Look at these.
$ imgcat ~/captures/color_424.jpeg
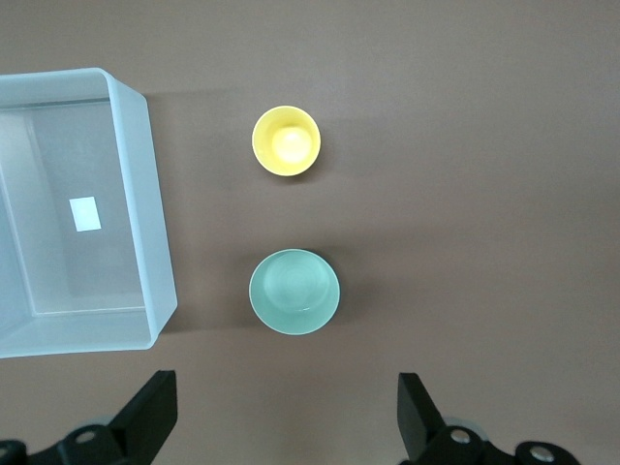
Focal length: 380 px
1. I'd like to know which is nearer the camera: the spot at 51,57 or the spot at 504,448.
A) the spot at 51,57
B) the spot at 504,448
A
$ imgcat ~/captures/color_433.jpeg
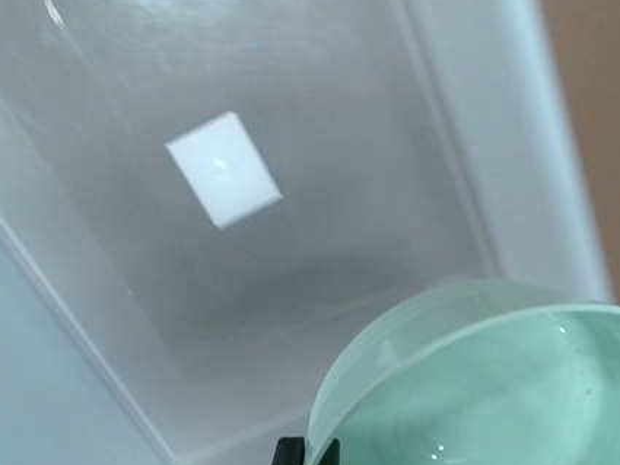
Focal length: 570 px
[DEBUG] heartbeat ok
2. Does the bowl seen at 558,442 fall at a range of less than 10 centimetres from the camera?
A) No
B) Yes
A
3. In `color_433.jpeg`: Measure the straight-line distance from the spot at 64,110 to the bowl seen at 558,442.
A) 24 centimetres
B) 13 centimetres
A
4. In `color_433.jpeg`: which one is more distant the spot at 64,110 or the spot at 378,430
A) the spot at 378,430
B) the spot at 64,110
B
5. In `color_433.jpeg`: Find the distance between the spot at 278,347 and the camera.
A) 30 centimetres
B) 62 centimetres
A
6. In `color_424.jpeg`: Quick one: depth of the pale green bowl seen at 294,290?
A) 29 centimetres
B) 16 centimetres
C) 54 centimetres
C
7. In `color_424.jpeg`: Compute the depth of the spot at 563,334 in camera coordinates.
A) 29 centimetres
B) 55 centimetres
B
